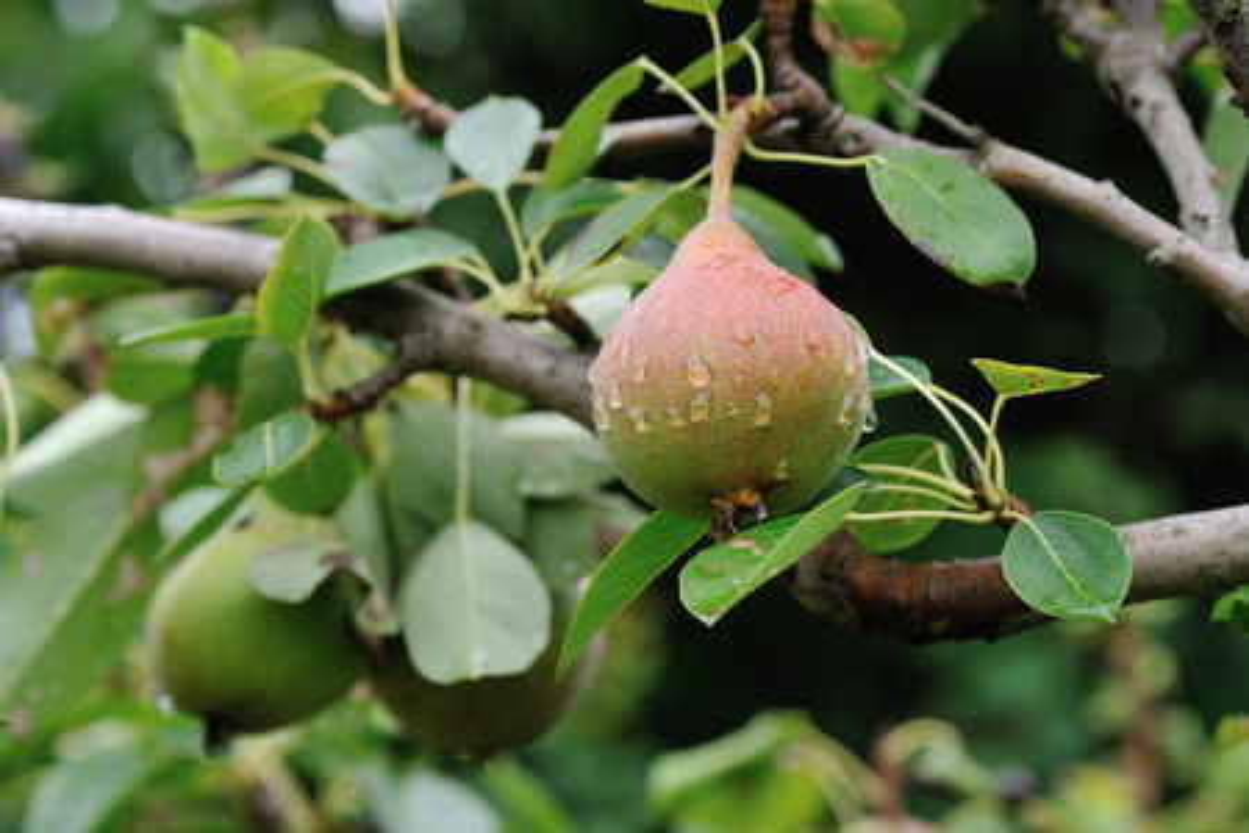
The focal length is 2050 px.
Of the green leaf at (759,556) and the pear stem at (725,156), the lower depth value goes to the green leaf.
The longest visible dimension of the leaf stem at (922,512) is 34 mm.
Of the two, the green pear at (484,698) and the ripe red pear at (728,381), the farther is the green pear.
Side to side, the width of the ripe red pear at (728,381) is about 58 mm.
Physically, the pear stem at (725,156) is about 28 mm in length.
